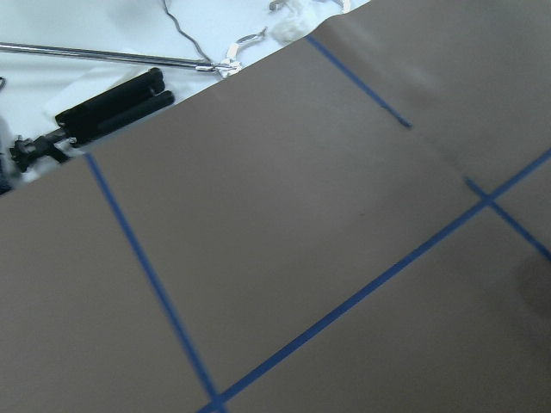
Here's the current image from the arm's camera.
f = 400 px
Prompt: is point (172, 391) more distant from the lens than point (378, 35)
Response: no

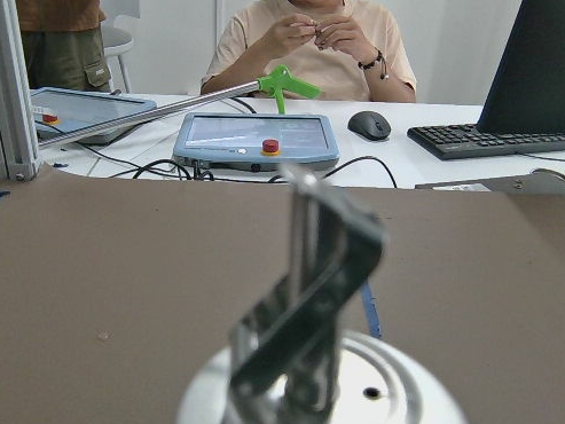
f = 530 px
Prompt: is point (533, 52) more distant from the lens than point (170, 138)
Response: no

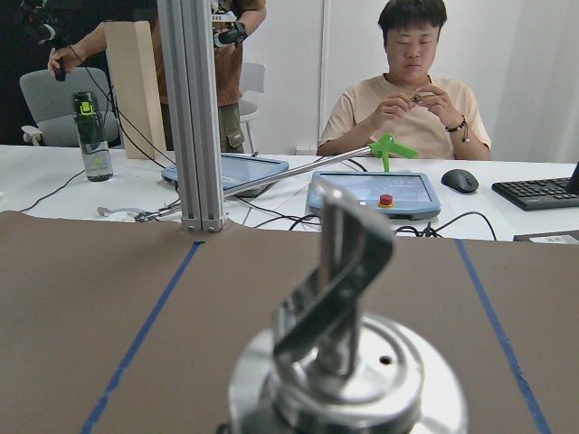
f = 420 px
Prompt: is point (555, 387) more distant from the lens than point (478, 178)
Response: no

